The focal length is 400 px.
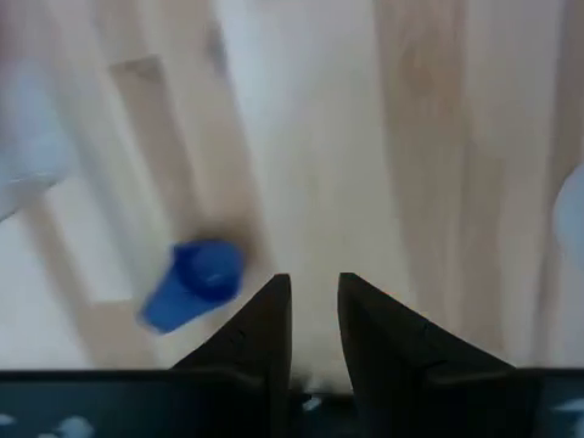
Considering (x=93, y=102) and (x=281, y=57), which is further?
(x=93, y=102)

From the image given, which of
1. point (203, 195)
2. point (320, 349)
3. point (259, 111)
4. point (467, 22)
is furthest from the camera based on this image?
point (320, 349)

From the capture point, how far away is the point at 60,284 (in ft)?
1.116

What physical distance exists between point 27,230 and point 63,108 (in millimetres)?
119

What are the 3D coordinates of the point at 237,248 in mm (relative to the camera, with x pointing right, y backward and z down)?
(-41, -292, 22)

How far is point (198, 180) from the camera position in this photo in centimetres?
27.6

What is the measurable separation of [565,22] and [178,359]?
36.7cm

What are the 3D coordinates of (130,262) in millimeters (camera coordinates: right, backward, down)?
(-132, -316, 35)

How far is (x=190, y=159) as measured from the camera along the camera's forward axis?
270 mm

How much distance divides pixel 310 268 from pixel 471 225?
112mm

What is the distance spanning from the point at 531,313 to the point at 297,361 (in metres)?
0.179

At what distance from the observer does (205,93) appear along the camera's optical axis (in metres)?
0.249

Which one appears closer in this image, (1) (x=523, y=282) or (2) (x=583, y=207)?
(2) (x=583, y=207)

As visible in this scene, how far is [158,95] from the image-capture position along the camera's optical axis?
255mm

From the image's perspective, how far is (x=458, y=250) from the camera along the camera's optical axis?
0.267 meters

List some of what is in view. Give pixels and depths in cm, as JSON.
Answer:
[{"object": "dark blue cup", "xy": [194, 282], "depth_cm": 29.1}]

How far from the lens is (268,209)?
277 mm

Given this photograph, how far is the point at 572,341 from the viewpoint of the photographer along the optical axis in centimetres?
28.2
